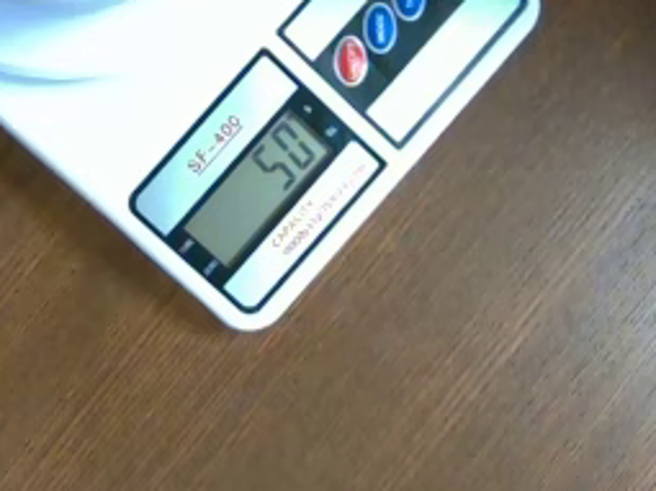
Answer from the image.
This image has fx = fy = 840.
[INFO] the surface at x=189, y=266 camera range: 0.267 m
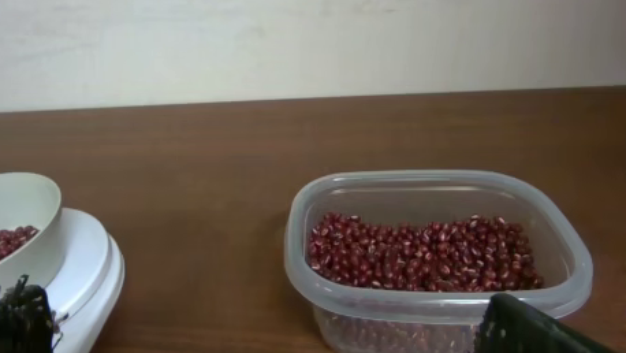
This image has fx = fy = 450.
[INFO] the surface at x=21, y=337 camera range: 0.078 m
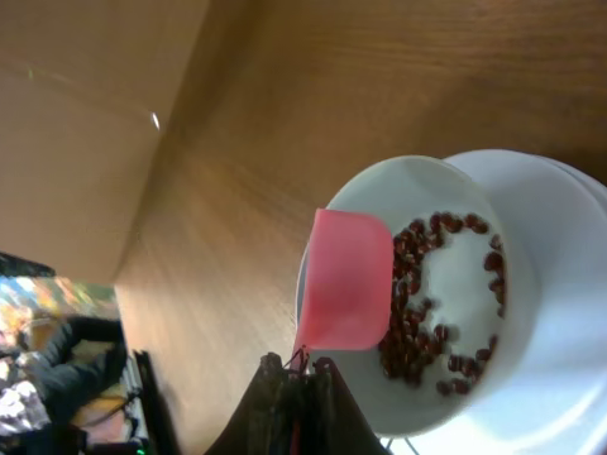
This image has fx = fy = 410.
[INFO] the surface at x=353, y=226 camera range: 0.119 m
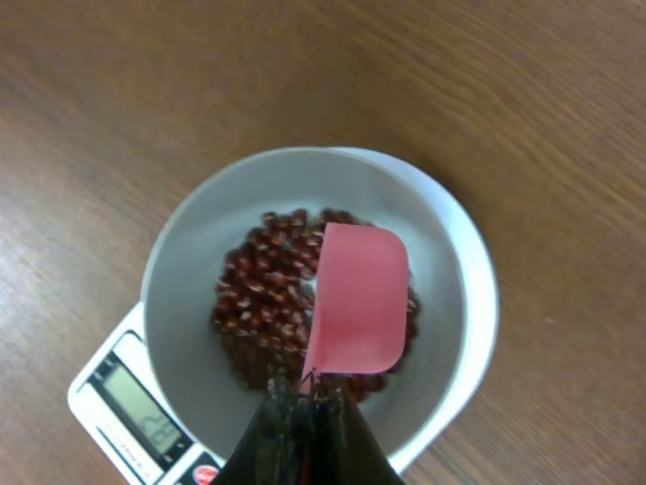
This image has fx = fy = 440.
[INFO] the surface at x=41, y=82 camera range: 0.290 m
